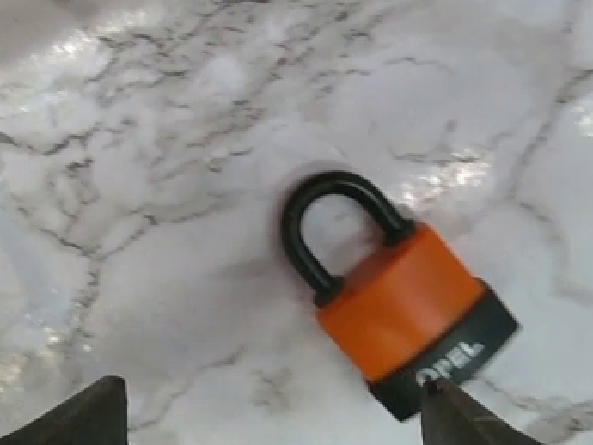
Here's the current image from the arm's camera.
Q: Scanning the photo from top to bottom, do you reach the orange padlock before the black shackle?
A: no
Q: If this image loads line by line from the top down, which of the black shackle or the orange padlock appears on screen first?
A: the black shackle
